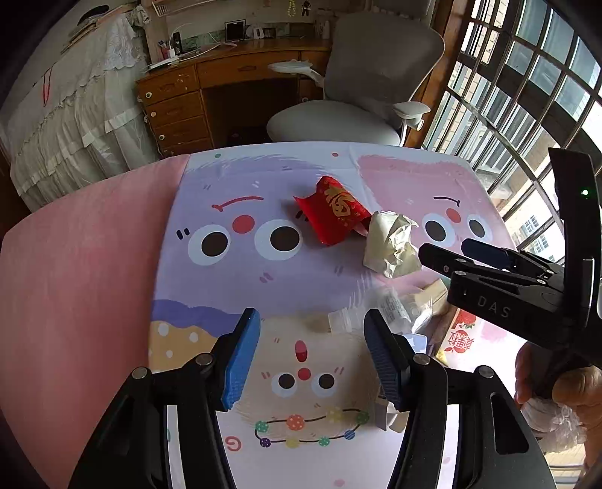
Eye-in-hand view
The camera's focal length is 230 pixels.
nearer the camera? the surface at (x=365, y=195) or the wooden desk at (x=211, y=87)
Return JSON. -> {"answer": "surface at (x=365, y=195)"}
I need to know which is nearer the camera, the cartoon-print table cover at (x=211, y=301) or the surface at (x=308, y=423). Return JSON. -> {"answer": "surface at (x=308, y=423)"}
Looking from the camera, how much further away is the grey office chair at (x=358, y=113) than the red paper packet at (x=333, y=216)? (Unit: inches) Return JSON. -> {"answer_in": 21}
